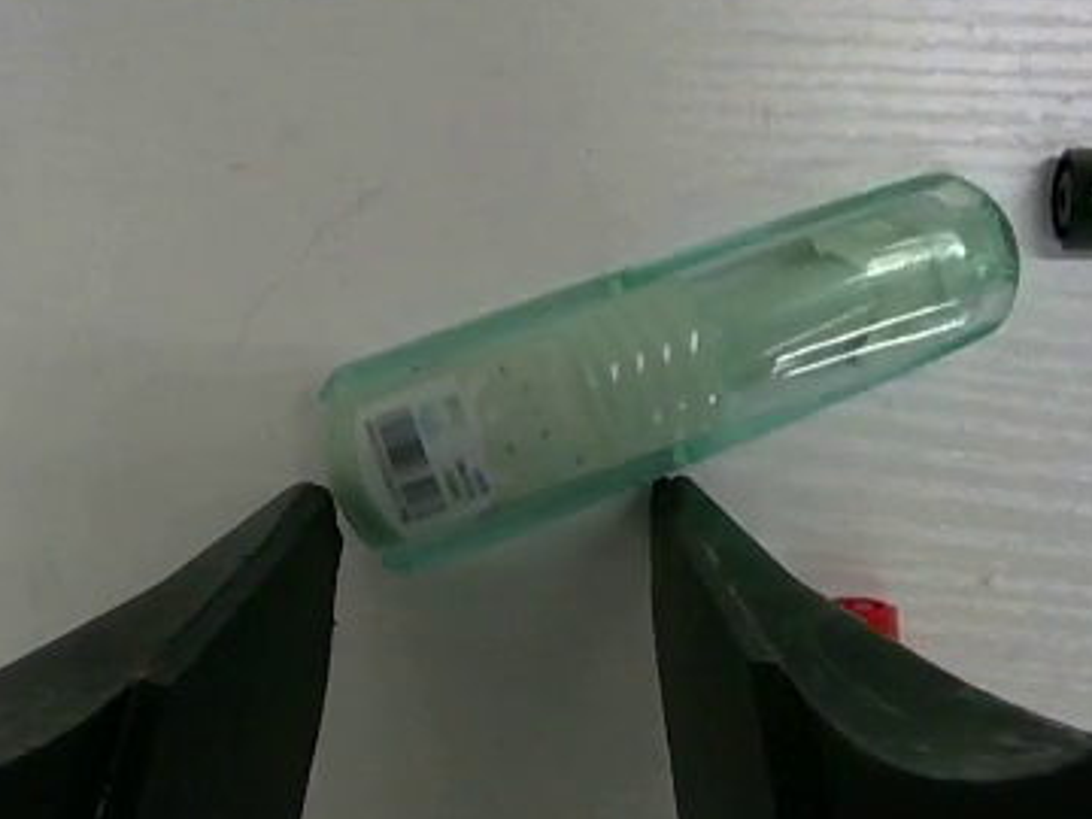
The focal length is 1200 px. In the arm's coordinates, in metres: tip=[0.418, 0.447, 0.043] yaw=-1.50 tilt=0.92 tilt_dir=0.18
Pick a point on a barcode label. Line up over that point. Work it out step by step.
Barcode label: at (423, 441)
Spot straight below the gripper: (491, 506)
Gap right in the image ~ -0.008 m
Gap up in the image ~ 0.009 m
Image right, in the arm's axes = (cos(yaw), sin(yaw)) = (cos(-1.50), sin(-1.50)) = (0.071, -0.997)
Image up, in the arm's axes = (-sin(yaw), cos(yaw)) = (0.997, 0.071)
Move = gap right * image right + gap up * image up = -0.008 * (0.071, -0.997) + 0.009 * (0.997, 0.071) = (0.008, 0.009) m
Goal = tip + move = (0.418, 0.447) + (0.008, 0.009) = (0.426, 0.456) m
Length of the move = sqrt(0.008**2 + 0.009**2) = 0.012 m
Lined up to begin with (within 0.02 m)? 0.012 < 0.02, so yes
